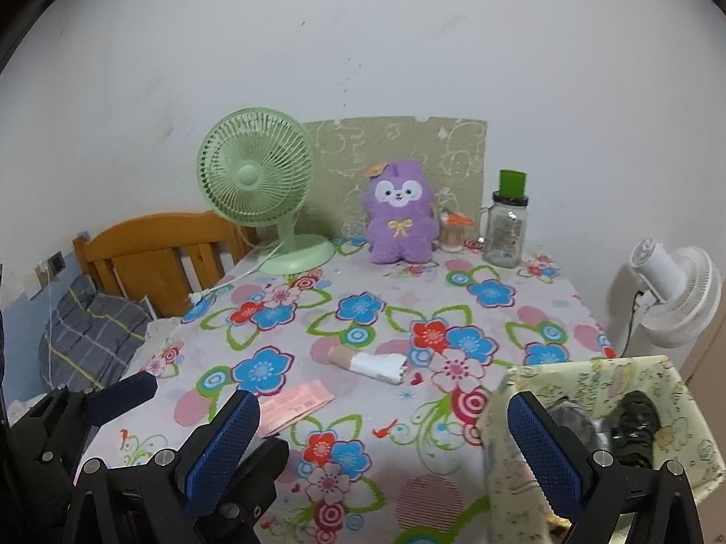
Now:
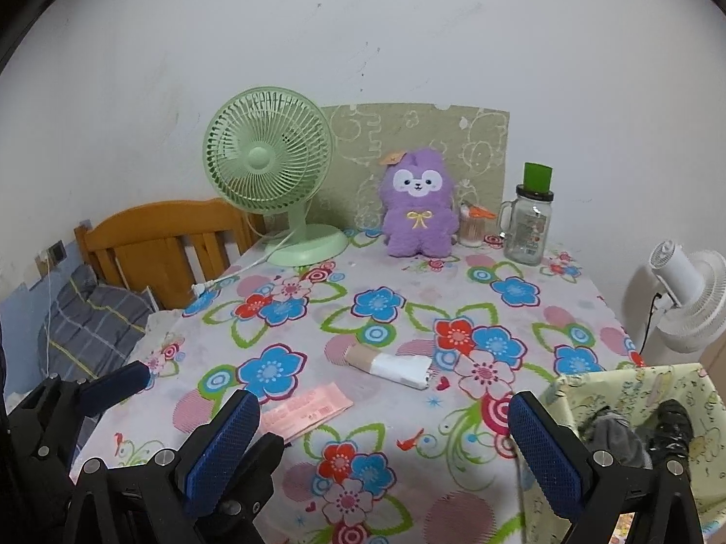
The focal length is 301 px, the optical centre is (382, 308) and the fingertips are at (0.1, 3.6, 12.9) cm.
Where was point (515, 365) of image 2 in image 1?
[486, 361]
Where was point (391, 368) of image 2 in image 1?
[369, 366]
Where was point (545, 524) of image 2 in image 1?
[502, 503]
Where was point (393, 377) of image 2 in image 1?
[371, 374]
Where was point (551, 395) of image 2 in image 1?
[503, 385]
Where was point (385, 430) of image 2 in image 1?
[362, 420]
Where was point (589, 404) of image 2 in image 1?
[546, 394]
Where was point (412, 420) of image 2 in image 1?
[387, 411]
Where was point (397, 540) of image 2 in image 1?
[371, 517]
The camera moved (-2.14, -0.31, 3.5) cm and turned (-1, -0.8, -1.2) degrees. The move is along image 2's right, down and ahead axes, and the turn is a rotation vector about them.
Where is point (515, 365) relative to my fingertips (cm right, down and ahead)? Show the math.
Same point in image 1: (486, 361)
Lens distortion: too large to triangulate
Depth by eye: about 32.2 cm
Right of the camera: about 15.4 cm
Down from the camera: about 6.6 cm
From the fingertips = (right, down, depth) - fingertips = (15.4, 6.6, 32.2) - (0.1, 3.6, 12.9) = (15.3, 3.0, 19.3) cm
Between the fingers? no
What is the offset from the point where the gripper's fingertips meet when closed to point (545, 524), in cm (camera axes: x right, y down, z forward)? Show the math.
Same point in image 1: (502, 503)
Lens distortion: too large to triangulate
Depth by eye: about 14.0 cm
Right of the camera: about 10.9 cm
Down from the camera: about 14.5 cm
From the fingertips = (right, down, depth) - fingertips = (10.9, 14.5, 14.0) - (0.1, 3.6, 12.9) = (10.8, 10.9, 1.1) cm
Between the fingers? no
